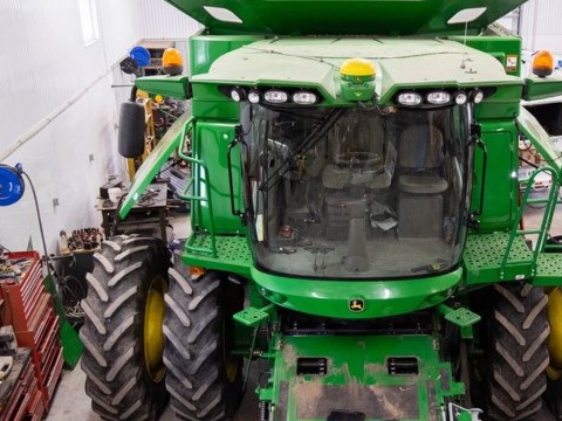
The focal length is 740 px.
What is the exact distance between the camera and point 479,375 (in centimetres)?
640

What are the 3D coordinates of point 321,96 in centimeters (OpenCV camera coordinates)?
(24, -66, 438)

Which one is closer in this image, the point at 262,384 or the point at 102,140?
the point at 262,384

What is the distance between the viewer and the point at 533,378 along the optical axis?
5615 millimetres

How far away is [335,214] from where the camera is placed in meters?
5.00

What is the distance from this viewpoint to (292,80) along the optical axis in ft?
14.4

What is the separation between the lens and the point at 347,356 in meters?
5.32

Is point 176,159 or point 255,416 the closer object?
point 255,416

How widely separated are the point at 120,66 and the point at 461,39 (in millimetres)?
9649

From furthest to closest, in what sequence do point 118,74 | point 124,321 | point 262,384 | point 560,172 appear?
point 118,74, point 262,384, point 124,321, point 560,172

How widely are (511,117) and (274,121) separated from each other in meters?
2.13

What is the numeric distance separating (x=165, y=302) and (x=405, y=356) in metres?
1.99

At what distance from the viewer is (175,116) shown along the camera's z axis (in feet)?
47.1

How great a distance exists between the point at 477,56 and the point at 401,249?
4.63ft

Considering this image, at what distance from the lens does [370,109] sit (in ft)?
14.8

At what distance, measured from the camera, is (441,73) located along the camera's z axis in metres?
4.54

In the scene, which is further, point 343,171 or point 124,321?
point 124,321

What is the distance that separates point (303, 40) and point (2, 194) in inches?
132

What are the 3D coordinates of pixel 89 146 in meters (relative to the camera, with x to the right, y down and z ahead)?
(-2.92, -0.97, 11.91)

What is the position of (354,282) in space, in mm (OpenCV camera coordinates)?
(484, 475, 4849)

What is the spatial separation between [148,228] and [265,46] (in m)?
5.07

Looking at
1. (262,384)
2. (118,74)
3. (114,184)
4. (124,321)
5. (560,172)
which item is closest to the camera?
(560,172)

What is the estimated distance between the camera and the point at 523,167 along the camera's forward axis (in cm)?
1247
